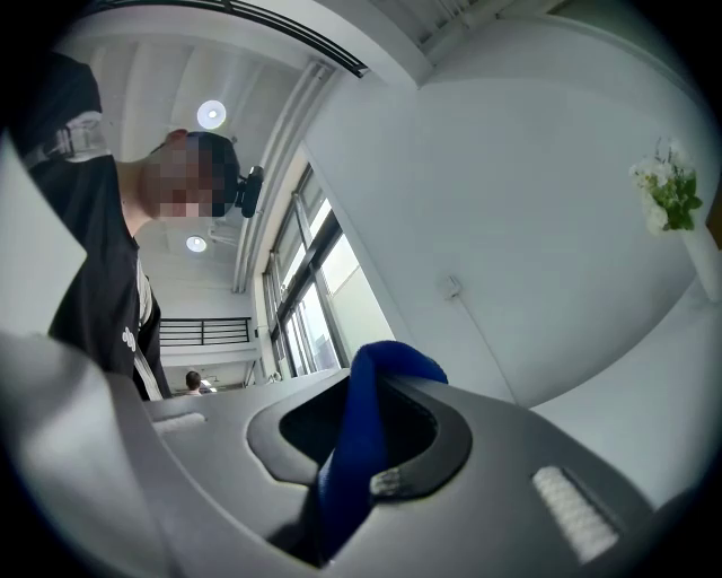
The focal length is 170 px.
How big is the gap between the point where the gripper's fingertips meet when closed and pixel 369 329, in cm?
135.6

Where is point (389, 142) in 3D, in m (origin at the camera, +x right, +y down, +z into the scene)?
(0.156, -0.912, 0.893)

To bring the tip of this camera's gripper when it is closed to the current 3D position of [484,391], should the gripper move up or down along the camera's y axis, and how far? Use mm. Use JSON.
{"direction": "down", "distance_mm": 352}

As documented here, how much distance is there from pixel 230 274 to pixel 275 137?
4303mm

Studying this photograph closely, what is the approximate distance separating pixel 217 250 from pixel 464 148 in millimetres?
5655

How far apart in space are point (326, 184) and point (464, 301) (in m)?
1.49

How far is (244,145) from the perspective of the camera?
232.2 cm

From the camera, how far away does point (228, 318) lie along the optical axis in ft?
13.74

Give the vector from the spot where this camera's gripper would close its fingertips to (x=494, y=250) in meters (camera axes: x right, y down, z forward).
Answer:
(0.483, -0.188, 0.429)

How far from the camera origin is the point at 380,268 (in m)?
0.94

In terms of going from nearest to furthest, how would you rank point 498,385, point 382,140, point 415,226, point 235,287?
point 498,385 < point 415,226 < point 382,140 < point 235,287

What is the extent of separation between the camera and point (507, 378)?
1.550 ft

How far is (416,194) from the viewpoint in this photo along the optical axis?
774 mm

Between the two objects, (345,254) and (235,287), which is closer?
(345,254)

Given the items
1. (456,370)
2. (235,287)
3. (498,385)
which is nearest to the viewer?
(498,385)

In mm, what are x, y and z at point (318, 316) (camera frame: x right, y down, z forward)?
(-570, 368, 2047)

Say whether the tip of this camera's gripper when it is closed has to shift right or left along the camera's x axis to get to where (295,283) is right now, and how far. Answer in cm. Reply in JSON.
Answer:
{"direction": "left", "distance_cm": 101.2}

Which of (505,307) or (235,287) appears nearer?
(505,307)

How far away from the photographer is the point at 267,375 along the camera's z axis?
3.15 m

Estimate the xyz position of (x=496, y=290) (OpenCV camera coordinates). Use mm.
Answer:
(477, 14, 531)

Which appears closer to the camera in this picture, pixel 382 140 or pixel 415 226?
pixel 415 226

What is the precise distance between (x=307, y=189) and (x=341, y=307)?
237.7cm

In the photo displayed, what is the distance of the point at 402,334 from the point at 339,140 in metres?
1.78

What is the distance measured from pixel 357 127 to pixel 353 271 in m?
1.31

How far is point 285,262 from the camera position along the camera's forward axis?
336.2cm

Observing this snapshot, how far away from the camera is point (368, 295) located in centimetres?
144.9

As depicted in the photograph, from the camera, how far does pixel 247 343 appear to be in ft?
13.36
